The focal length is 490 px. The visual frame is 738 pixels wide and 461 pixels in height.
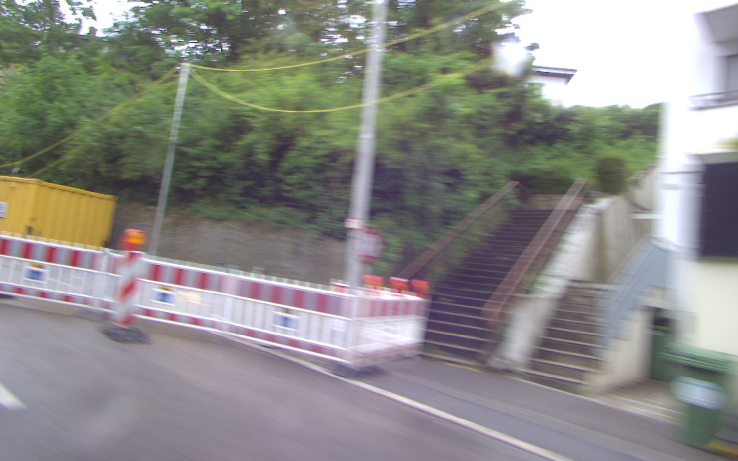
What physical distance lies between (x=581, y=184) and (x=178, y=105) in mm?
13447

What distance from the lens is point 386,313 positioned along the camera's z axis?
7214 mm

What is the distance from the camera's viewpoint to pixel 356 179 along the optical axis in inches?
417

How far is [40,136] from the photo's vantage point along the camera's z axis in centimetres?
1735

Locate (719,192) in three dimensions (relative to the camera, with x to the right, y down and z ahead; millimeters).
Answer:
(4307, -449, 5849)

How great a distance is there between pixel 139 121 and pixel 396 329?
10988mm

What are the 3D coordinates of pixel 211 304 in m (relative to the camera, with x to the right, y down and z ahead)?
(-2.97, 1.35, 9.29)

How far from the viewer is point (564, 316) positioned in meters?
9.06

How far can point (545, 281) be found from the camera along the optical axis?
34.3ft

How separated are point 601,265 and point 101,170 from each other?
15.2m

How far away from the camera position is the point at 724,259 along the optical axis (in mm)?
5791

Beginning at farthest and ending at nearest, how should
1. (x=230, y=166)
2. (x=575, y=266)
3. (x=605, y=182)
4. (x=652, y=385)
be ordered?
(x=605, y=182) > (x=230, y=166) > (x=575, y=266) > (x=652, y=385)

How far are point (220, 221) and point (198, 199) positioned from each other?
158cm

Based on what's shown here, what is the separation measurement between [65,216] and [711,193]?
1465cm

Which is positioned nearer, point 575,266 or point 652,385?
point 652,385

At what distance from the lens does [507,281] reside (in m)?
10.8

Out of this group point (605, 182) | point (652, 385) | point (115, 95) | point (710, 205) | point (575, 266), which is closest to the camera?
point (710, 205)

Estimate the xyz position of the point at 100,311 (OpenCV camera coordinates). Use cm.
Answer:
(-428, 124, 793)

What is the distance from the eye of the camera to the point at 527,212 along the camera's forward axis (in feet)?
51.3

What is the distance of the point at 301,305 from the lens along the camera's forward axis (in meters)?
6.99

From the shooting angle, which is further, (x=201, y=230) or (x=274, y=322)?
(x=201, y=230)

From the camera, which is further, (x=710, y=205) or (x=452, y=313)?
(x=452, y=313)

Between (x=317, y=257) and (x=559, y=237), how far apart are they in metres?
6.43
